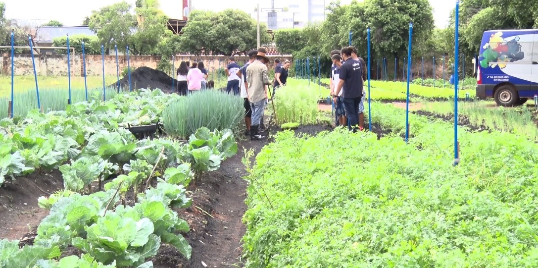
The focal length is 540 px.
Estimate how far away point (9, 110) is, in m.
9.758
